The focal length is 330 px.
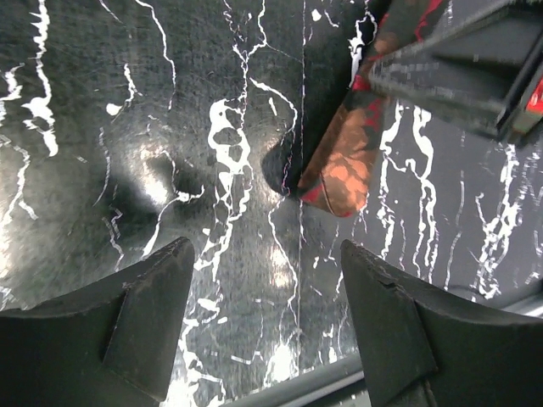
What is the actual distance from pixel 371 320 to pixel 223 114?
137mm

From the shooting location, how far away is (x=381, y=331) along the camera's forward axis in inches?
4.01

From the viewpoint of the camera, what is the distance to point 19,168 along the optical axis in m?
0.152

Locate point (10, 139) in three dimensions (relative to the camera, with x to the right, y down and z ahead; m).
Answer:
(-0.119, -0.031, 0.149)

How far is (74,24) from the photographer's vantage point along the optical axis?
15.2cm

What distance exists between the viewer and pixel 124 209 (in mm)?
177

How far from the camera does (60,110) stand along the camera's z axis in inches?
6.14

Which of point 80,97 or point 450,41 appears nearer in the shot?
point 80,97

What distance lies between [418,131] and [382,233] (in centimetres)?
8.9

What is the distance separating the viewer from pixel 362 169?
20.1cm

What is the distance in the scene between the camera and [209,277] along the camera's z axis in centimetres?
20.7

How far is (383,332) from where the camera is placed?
0.100 meters

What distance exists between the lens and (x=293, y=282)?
238 mm

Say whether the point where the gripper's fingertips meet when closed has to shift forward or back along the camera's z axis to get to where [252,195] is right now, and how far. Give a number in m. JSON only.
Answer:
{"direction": "forward", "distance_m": 0.061}

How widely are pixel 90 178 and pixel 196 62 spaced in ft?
0.274

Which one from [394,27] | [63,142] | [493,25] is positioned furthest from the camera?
[394,27]

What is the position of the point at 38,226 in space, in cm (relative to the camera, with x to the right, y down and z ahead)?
(-11.4, 1.0, 16.0)

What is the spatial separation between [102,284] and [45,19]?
0.431 ft

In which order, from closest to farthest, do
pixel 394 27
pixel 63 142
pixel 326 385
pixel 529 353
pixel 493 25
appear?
pixel 529 353 → pixel 63 142 → pixel 493 25 → pixel 394 27 → pixel 326 385

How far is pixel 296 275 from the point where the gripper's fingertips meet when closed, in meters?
0.096

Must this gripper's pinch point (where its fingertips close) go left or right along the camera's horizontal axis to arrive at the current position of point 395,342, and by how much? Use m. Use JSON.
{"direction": "right", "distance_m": 0.036}

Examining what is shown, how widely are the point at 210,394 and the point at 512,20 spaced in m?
0.287

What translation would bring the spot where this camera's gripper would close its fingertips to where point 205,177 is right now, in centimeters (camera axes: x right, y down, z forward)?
(-3.7, -3.6, 4.5)

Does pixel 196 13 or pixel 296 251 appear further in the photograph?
pixel 296 251

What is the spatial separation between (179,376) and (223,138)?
15.2 cm

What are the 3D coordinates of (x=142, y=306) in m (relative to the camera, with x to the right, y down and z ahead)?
(-0.036, 0.028, 0.092)

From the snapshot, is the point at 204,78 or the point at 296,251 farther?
the point at 296,251
